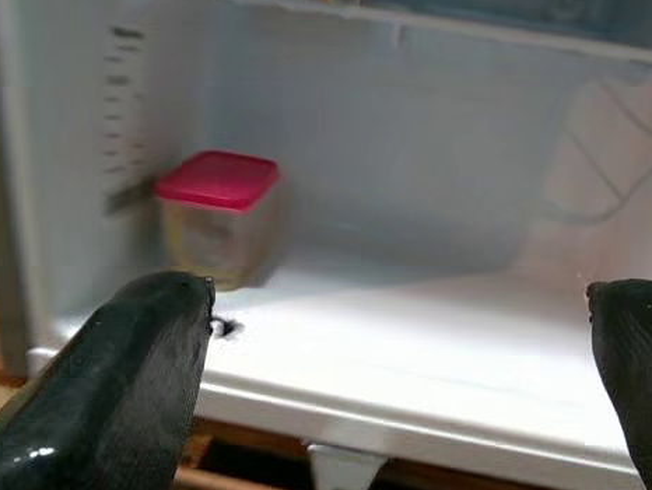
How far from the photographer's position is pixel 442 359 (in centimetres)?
34.8

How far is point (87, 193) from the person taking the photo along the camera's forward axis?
1.097 feet

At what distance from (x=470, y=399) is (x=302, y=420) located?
9.5 centimetres

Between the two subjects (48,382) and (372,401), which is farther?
(372,401)

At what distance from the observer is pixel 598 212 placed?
431 mm

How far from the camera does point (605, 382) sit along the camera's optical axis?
0.094 meters

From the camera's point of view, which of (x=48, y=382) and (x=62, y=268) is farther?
(x=62, y=268)

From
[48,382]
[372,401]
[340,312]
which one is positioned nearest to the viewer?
[48,382]

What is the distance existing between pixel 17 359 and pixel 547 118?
388mm

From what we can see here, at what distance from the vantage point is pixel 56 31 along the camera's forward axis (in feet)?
0.930

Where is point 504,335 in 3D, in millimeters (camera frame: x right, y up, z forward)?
(121, -61, 377)

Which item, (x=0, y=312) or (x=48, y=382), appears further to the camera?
(x=0, y=312)

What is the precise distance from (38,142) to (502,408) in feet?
0.925

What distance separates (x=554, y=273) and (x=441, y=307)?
0.377 ft

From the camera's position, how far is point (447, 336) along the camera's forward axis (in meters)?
0.370

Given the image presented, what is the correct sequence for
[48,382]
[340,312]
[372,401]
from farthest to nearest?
[340,312], [372,401], [48,382]

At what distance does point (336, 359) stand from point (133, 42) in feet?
0.740

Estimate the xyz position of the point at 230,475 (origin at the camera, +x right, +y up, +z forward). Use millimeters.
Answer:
(-53, -127, 317)

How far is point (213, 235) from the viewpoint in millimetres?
374

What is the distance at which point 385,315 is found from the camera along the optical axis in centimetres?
38.5

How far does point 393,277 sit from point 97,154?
0.221 meters

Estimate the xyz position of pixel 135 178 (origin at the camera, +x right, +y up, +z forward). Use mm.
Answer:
(-125, 44, 379)

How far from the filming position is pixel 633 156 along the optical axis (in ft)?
1.301
